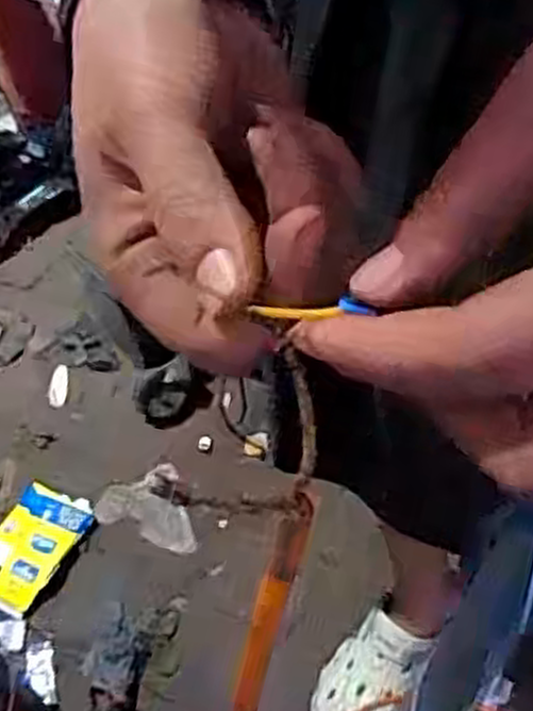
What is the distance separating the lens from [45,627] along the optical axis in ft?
3.766

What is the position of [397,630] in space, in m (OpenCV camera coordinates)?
(0.155, 0.322, 0.976)

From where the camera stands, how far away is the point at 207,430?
1313 millimetres

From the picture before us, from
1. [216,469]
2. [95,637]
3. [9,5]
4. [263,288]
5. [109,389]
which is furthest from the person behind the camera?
[9,5]

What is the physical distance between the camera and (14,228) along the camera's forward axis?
5.614 feet

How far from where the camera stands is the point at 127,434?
52.99 inches

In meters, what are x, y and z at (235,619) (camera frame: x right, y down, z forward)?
(-0.036, 0.351, 1.135)

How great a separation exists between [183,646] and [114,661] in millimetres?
86

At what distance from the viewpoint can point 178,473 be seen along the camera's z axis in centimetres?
128.3

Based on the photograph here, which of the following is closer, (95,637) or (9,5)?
(95,637)

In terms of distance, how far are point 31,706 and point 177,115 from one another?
3.377 feet

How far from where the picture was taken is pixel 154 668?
43.34 inches

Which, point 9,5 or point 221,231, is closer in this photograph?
point 221,231

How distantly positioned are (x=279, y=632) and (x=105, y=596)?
0.785 feet

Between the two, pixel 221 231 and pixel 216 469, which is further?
pixel 216 469

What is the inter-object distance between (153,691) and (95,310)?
676 mm

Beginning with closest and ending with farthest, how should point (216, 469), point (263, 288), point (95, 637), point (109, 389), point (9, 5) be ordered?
1. point (263, 288)
2. point (95, 637)
3. point (216, 469)
4. point (109, 389)
5. point (9, 5)

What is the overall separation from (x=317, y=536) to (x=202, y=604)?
0.576ft

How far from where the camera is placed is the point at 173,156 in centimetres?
20.1

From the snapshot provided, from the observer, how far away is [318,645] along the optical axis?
1093 mm

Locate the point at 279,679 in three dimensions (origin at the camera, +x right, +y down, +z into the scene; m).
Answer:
(0.020, 0.410, 1.075)

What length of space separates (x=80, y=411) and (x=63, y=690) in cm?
45.3

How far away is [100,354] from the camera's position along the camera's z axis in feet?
4.780
